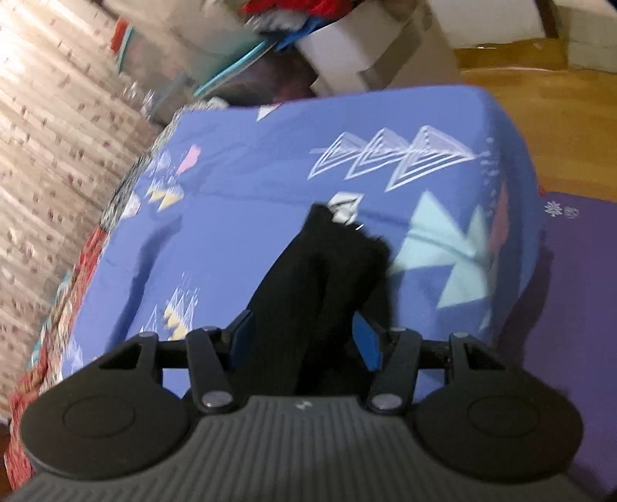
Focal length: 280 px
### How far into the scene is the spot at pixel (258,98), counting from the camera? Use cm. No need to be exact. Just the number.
64

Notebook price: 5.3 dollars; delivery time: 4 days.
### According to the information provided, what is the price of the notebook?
The notebook is priced at 5.3 dollars.

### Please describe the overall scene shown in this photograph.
A dark, bunched piece of cloth lies on a blue padded surface decorated with triangle patterns, with a black gripper in the foreground. Behind it are a cardboard box and a container with a teal rim, while light pleated fabric hangs on the left. A purple covering and a wooden floor are visible on the right.

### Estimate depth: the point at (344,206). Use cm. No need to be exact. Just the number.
32

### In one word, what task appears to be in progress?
Folding

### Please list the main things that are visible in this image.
Black cloth, blue patterned surface, gripper, cardboard box, teal-rimmed container, pleated fabric

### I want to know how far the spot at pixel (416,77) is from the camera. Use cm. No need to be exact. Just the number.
52

